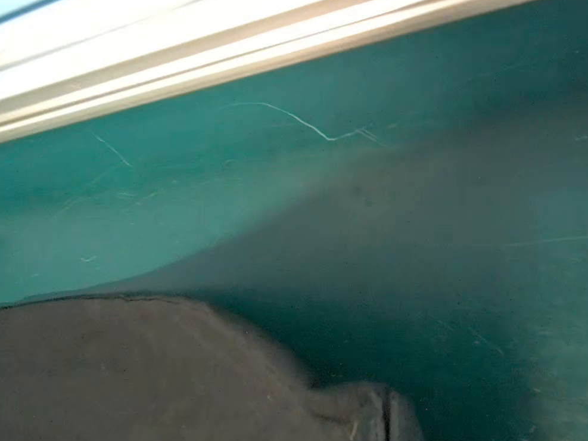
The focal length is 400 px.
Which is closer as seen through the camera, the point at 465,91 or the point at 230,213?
the point at 465,91

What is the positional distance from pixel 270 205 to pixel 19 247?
189 millimetres

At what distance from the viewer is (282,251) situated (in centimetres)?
20.7

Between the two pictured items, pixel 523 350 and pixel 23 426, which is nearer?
pixel 523 350

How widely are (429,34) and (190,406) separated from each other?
0.212 m

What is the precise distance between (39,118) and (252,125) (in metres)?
0.149

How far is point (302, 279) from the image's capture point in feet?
0.657

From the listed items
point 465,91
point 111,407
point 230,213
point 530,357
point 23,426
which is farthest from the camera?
point 23,426

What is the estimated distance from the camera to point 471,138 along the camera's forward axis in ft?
0.542

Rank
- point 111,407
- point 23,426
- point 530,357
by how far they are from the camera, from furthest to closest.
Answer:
point 23,426
point 111,407
point 530,357

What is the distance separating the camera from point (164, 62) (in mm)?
228

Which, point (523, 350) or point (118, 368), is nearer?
point (523, 350)

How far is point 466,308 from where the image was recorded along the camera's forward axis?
0.527ft

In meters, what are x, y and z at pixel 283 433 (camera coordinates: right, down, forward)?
(-0.003, 0.093, 0.197)

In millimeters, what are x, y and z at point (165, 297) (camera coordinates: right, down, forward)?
(-67, 38, 240)

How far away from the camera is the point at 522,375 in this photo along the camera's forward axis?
14.8cm

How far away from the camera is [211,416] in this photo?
0.218 m

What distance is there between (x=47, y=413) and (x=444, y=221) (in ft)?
0.835

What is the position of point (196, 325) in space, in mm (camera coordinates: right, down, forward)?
(-48, 51, 228)

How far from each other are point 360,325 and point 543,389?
0.079 m

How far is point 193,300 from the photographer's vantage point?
9.09 inches

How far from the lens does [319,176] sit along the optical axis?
0.201 metres

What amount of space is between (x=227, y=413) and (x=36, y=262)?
166 mm
